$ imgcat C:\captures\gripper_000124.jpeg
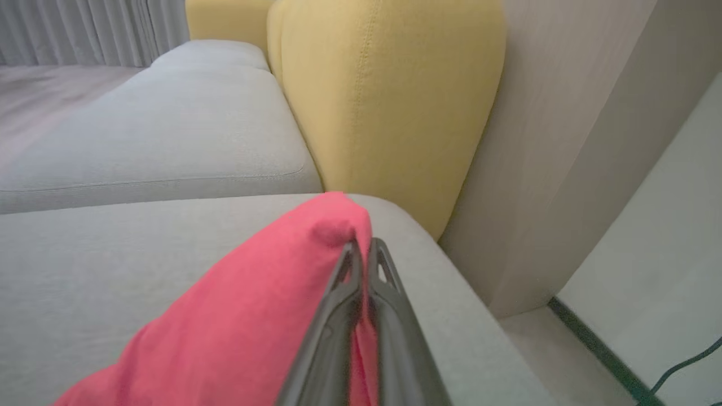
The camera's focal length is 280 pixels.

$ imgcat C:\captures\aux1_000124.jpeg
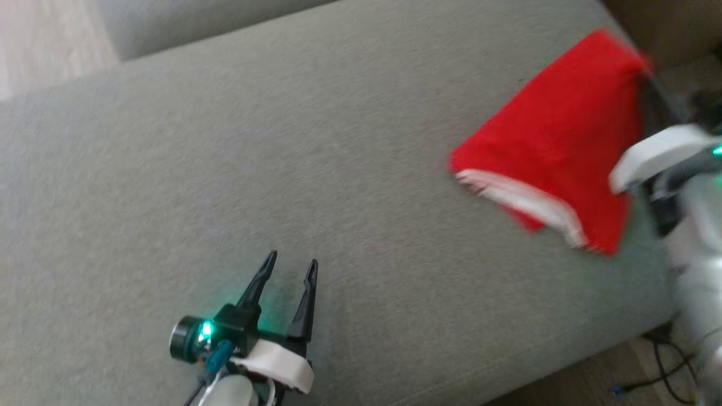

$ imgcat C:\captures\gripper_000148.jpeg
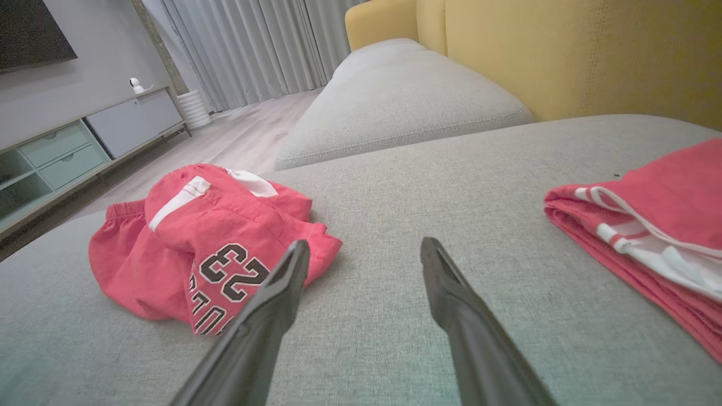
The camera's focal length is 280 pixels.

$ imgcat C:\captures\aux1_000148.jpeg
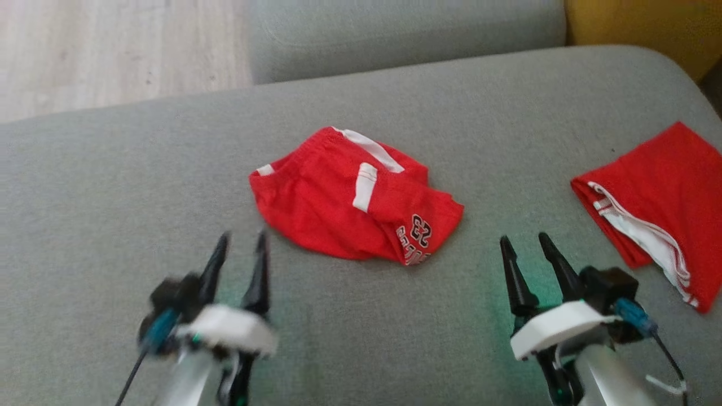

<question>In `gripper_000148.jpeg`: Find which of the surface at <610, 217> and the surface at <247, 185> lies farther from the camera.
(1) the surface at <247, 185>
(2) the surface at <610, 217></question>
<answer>1</answer>
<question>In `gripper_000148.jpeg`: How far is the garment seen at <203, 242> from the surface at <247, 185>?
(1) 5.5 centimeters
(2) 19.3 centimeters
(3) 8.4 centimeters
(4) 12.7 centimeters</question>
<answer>3</answer>
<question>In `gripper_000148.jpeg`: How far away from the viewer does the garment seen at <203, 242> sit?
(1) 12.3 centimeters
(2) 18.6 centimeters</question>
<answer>2</answer>
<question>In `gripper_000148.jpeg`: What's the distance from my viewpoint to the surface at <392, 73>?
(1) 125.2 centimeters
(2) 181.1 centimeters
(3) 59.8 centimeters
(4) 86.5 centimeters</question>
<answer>4</answer>
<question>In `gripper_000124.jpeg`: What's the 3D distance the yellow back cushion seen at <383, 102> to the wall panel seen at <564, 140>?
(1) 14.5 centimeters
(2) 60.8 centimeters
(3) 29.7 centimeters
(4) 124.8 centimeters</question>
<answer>3</answer>
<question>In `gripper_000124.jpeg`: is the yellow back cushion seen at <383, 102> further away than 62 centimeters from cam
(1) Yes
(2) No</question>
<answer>2</answer>
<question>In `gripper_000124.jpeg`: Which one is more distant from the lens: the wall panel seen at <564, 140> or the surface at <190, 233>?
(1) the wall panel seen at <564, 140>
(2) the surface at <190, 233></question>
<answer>1</answer>
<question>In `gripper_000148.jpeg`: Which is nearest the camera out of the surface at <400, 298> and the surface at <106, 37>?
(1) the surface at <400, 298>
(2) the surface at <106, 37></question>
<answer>1</answer>
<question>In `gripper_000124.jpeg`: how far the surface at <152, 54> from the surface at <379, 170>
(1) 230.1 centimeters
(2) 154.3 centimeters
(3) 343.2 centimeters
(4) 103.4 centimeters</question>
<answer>3</answer>
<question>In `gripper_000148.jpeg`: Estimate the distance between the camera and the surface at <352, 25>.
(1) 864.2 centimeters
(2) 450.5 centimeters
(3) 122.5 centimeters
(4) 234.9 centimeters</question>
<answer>4</answer>
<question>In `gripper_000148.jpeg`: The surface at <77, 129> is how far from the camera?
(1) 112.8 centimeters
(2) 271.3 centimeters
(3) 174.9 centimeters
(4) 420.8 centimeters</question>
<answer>3</answer>
